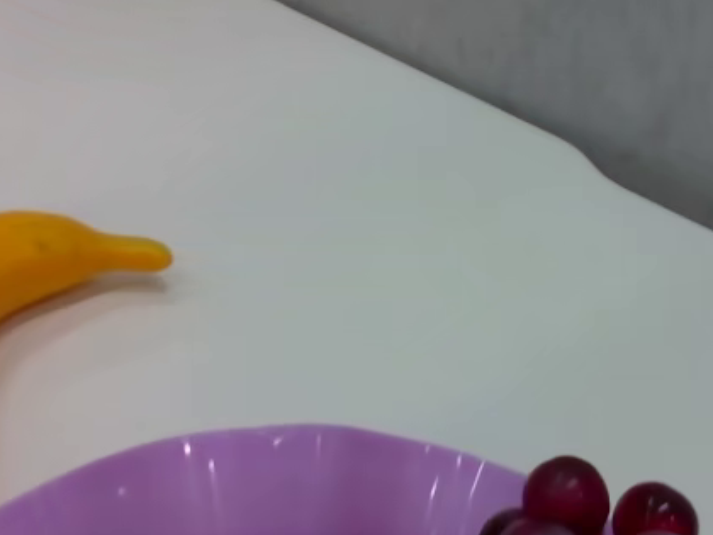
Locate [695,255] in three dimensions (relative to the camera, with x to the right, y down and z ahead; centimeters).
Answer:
(17.5, -0.6, 52.6)

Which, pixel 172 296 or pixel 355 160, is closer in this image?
pixel 172 296

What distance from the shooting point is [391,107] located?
64.3 cm

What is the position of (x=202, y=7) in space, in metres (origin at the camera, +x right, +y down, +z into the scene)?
(-0.110, -0.187, 0.752)

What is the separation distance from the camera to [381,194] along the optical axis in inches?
21.06

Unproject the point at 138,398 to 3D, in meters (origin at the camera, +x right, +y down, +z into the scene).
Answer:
(-0.076, 0.046, 0.361)

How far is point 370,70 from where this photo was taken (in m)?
0.696

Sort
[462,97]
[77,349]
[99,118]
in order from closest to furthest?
[77,349], [99,118], [462,97]

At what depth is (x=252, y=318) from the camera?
41.5 centimetres

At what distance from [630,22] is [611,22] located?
12 mm

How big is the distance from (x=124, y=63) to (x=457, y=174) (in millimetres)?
217

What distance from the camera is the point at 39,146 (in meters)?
0.516

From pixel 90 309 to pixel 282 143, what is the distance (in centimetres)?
19.8

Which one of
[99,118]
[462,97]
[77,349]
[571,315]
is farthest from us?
[462,97]

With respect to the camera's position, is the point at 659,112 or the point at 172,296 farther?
the point at 659,112

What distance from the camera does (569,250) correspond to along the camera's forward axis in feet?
1.682

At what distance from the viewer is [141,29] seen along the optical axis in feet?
2.265

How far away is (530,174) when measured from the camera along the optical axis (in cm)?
58.5

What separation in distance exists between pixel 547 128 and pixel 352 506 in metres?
0.433

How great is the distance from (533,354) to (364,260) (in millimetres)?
92

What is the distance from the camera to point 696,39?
55.9 centimetres

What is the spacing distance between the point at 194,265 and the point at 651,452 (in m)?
0.203
